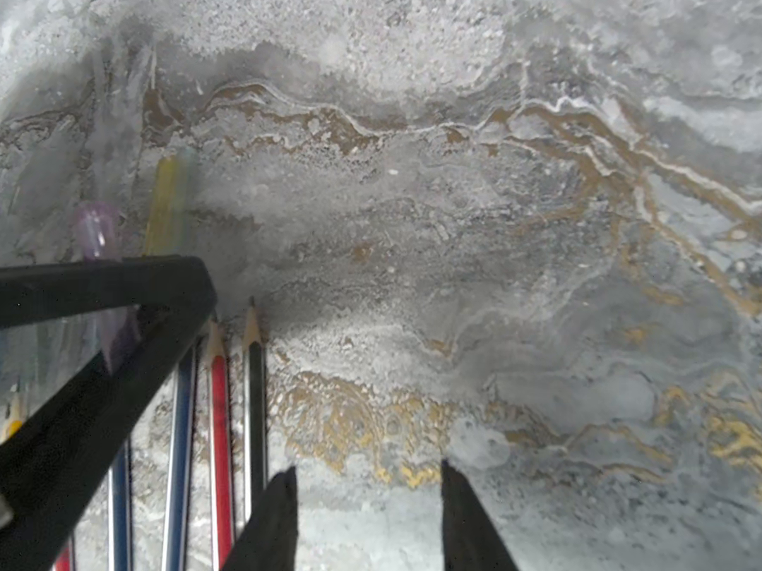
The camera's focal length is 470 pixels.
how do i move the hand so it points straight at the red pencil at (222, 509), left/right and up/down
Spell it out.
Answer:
five centimetres left and seven centimetres down
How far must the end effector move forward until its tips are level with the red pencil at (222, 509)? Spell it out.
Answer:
five centimetres
